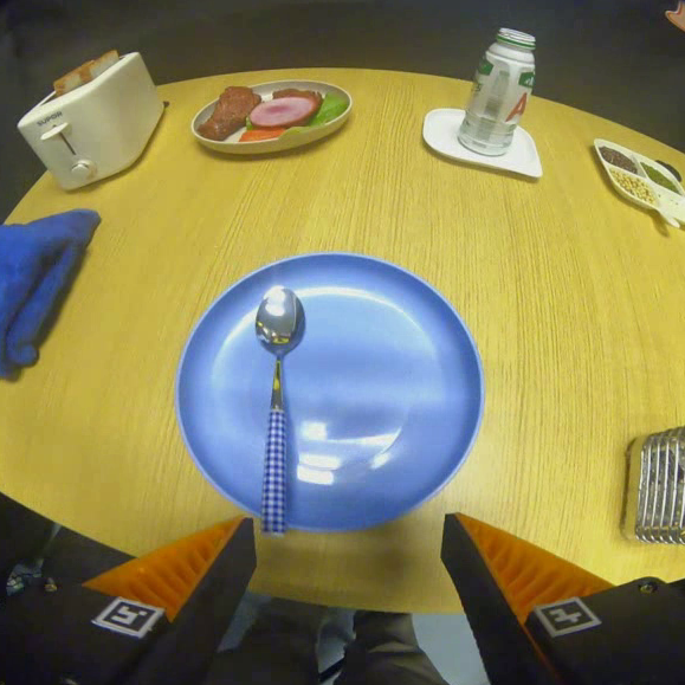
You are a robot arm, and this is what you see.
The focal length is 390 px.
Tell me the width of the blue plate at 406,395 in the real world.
8 inches wide.
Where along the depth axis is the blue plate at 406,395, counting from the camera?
The blue plate at 406,395 sits about 10 inches away.
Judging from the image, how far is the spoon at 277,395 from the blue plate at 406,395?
Estimated: 3 inches.
